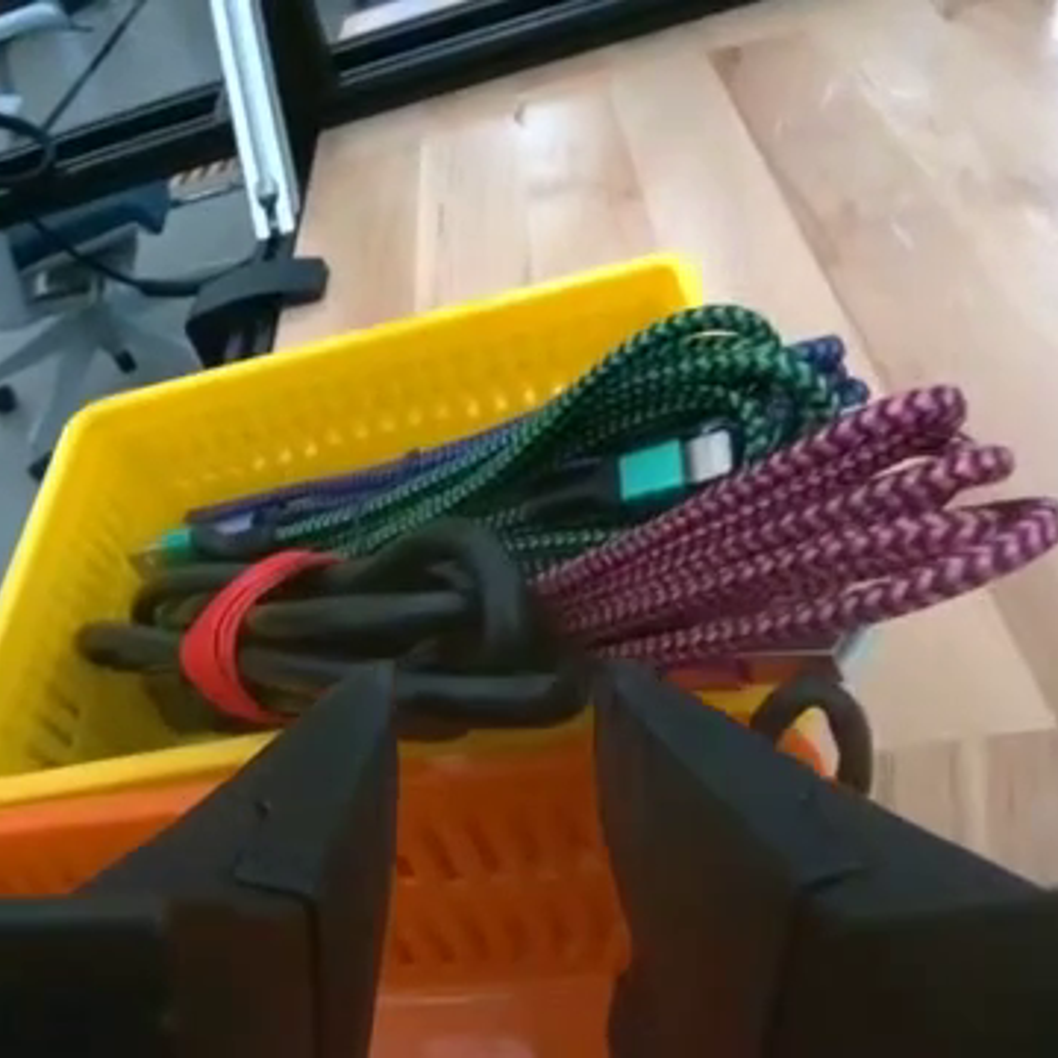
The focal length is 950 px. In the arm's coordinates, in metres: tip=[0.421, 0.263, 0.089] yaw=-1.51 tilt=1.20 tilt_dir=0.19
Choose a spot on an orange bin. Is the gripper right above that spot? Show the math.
Orange bin: pixel (480, 880)
Spot straight below the gripper: (581, 879)
Error right in the image ≈ -0.016 m
Error up in the image ≈ 0.004 m
Image right, in the arm's axes = (cos(yaw), sin(yaw)) = (cos(-1.51), sin(-1.51)) = (0.061, -0.998)
Image up, in the arm's axes = (-sin(yaw), cos(yaw)) = (0.998, 0.061)
Move = error right · image right + error up · image up = -0.016 · (0.061, -0.998) + 0.004 · (0.998, 0.061) = (0.003, 0.016) m
Target = tip + move = (0.421, 0.263) + (0.003, 0.016) = (0.424, 0.279) m
Length of the move = √(0.003² + 0.016²) = 0.016 m
Lined up (within 0.02 m)? 0.016 < 0.02, so yes
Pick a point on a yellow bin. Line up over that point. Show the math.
Yellow bin: pixel (360, 442)
Spot straight below the gripper: (581, 879)
Error right in the image ≈ -0.039 m
Error up in the image ≈ 0.117 m
Image right, in the arm's axes = (cos(yaw), sin(yaw)) = (cos(-1.51), sin(-1.51)) = (0.061, -0.998)
Image up, in the arm's axes = (-sin(yaw), cos(yaw)) = (0.998, 0.061)
Move = error right · image right + error up · image up = -0.039 · (0.061, -0.998) + 0.117 · (0.998, 0.061) = (0.114, 0.046) m
Target = tip + move = (0.421, 0.263) + (0.114, 0.046) = (0.535, 0.309) m
Length of the move = √(0.114² + 0.046²) = 0.123 m
Lined up before the move (within 0.02 m)? 0.123 ≥ 0.02, so no
